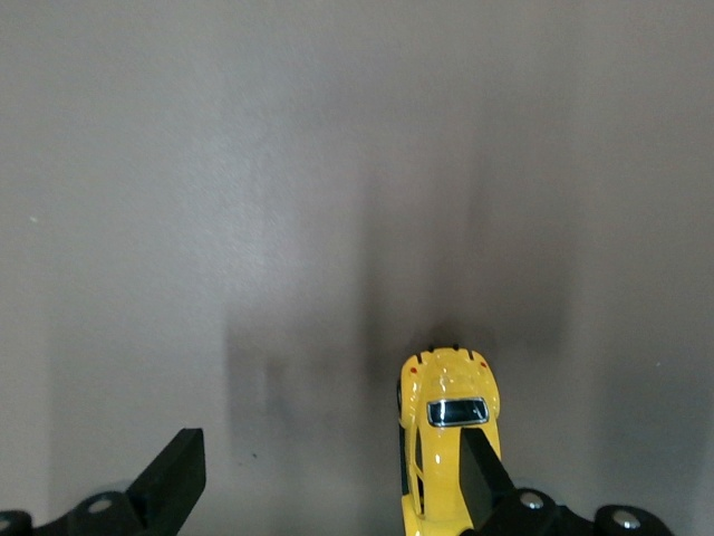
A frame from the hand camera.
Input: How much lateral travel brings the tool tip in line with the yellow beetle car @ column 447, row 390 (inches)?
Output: Roughly 1.9 in to the right.
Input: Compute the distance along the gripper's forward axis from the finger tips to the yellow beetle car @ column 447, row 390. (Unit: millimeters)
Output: About 21 mm, forward only.
